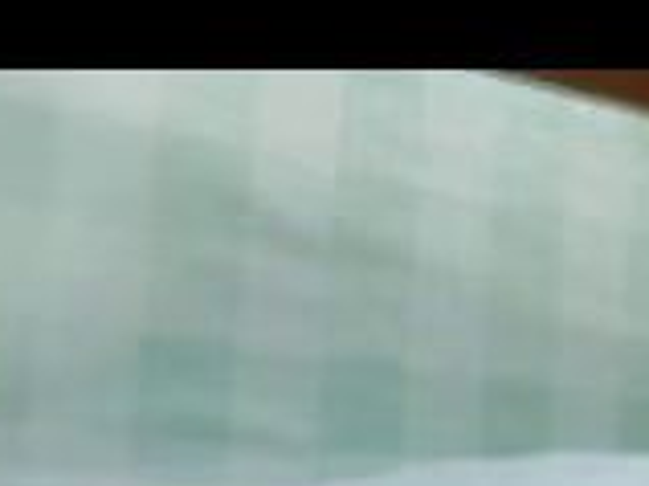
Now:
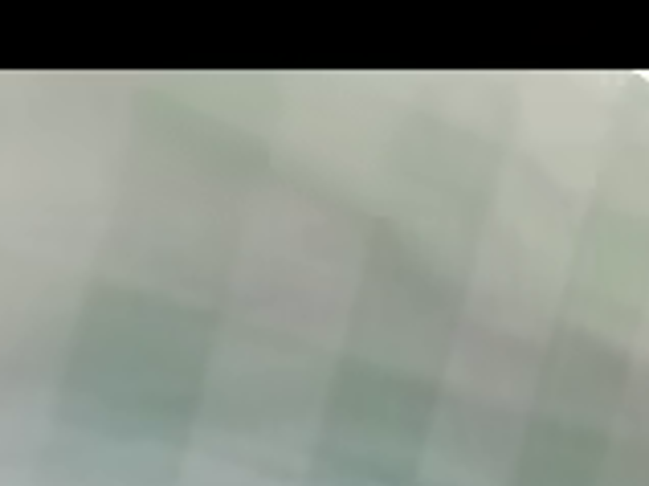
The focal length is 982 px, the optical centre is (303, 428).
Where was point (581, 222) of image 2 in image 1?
[329, 200]
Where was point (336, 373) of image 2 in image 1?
[138, 347]
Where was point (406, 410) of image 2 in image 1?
[206, 367]
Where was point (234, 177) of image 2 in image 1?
[22, 218]
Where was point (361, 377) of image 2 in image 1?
[160, 347]
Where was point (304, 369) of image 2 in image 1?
[110, 348]
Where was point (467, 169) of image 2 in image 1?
[215, 178]
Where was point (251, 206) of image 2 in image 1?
[39, 236]
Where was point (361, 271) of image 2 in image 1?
[141, 268]
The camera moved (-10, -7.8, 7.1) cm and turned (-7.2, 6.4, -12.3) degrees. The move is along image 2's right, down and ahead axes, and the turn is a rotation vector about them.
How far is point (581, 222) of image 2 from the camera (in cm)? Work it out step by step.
In image 1: (329, 200)
Lens distortion: small
Without the rotation = (329, 200) rotated by (7.2, -6.4, 12.3) degrees = (282, 65)
Disparity in x = 282 − 581 = -299 px
Pixels from centre = 282 − 303 = -21 px
Depth = (focal length × move right − pixels from centre × move ahead) / disparity = (982 × (-10) − (-21) × 7.1) / (-299) = (-9820 − (-149.1)) / (-299) = -9670.9 / (-299) = 32.3 cm
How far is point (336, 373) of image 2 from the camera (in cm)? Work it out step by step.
In image 1: (138, 347)
Lens distortion: small
Without the rotation = (138, 347) rotated by (7.2, -6.4, 12.3) degrees = (54, 171)
Disparity in x = 54 − 336 = -282 px
Pixels from centre = 54 − 303 = -249 px
Depth = (focal length × move right − pixels from centre × move ahead) / disparity = (982 × (-10) − (-249) × 7.1) / (-282) = (-9820 − (-1767.9)) / (-282) = -8052.1 / (-282) = 28.6 cm
